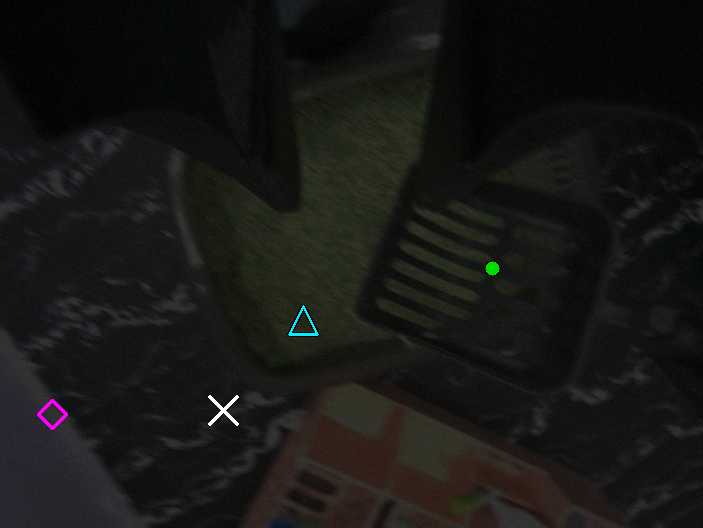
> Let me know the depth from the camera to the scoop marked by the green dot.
23.9cm
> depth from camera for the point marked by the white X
45.2cm
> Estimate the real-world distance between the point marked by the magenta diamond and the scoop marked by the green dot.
46.2cm
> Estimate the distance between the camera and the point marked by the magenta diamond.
44.0cm
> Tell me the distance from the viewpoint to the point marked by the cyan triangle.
42.6cm
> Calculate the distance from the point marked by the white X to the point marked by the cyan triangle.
13.4cm
